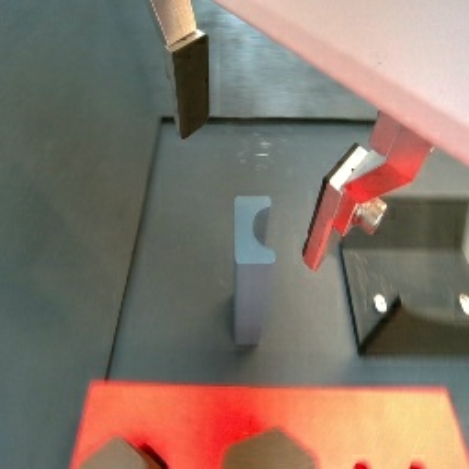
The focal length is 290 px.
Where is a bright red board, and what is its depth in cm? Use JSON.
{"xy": [191, 427], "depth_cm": 17.3}
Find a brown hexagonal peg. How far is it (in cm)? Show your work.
Location: (273, 447)
Endpoints: (229, 448), (301, 448)
Size in pixels = 301 - 229 = 72 px
Physical size ~ 3.1 cm
Distance from the camera = focal length * physical size / size in pixels = 290 * 3.1 / 72 = 12.5 cm
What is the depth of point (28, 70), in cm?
24.5
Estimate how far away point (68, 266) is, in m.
0.23
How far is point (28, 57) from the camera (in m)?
0.25
